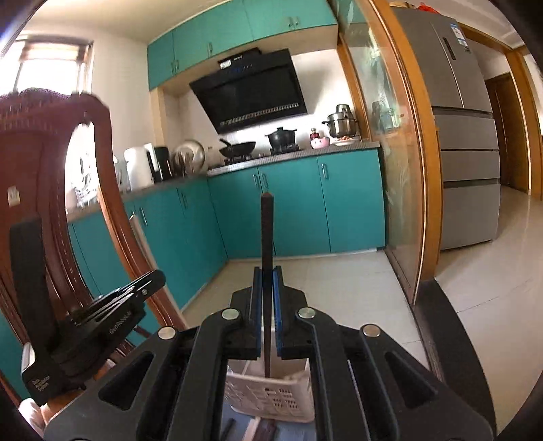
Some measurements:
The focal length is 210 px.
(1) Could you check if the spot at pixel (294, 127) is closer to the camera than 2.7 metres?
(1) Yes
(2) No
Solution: 1
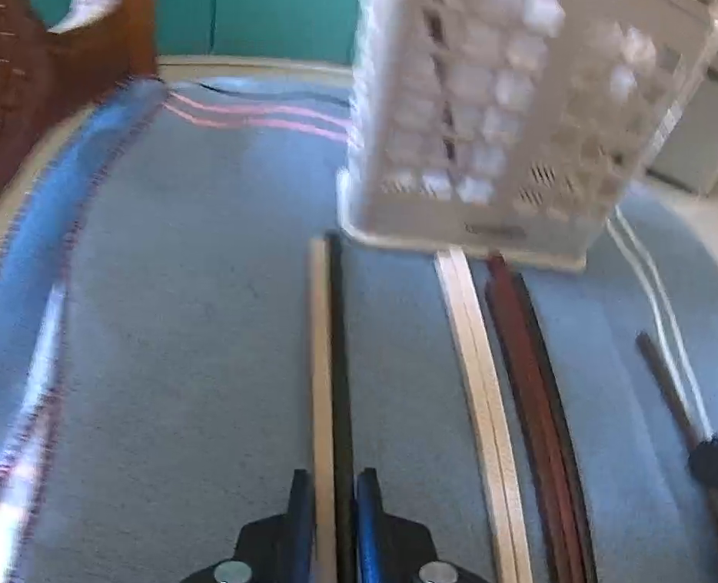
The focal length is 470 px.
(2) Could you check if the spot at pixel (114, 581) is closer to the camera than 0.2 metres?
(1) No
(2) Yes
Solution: 2
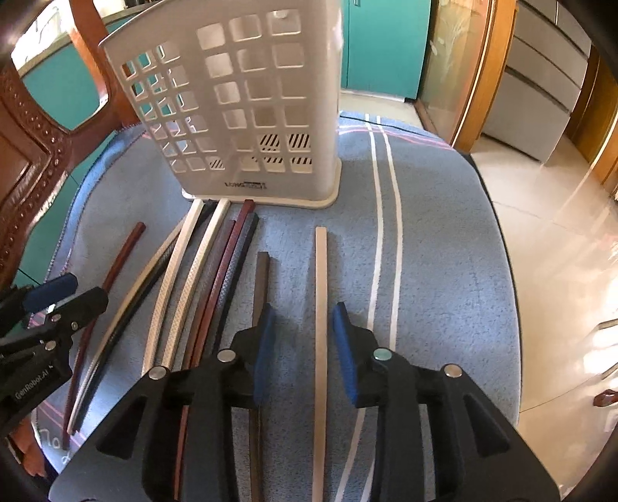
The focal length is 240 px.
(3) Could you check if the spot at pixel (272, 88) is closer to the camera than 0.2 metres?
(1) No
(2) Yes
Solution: 2
